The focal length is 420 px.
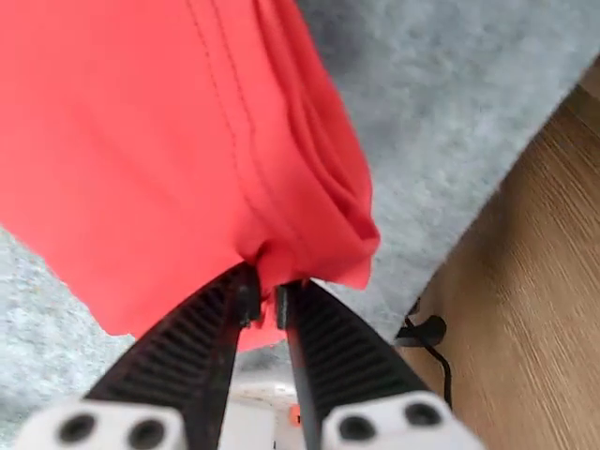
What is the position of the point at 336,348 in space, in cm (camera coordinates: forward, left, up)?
(9.5, -0.9, -2.9)

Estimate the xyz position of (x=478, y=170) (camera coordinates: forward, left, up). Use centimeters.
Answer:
(16.7, -7.2, 1.9)

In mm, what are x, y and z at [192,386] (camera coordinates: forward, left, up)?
(85, 20, -33)

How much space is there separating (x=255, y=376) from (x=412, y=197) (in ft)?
0.493

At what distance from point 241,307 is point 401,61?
9.6 centimetres

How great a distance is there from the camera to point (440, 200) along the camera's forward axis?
0.581ft

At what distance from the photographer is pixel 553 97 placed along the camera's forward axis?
0.480 feet

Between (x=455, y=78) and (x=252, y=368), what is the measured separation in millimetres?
195

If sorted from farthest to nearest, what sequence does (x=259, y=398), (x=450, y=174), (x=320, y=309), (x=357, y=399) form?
(x=259, y=398) > (x=450, y=174) > (x=320, y=309) > (x=357, y=399)

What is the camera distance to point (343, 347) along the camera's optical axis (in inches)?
3.76

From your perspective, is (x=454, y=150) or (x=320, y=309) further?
(x=454, y=150)

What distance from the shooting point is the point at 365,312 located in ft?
0.735

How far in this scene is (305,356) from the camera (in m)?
0.095

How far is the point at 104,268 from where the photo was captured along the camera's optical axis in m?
0.193

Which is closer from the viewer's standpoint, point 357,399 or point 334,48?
point 357,399

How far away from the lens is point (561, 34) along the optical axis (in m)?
0.134

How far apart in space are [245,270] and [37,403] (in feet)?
0.958

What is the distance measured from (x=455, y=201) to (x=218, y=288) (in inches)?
4.30

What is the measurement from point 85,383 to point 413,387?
280mm

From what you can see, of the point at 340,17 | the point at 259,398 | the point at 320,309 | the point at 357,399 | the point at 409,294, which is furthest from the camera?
the point at 259,398

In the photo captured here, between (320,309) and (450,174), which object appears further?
(450,174)

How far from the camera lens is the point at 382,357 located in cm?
9.2

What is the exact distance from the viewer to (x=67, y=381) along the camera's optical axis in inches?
11.56
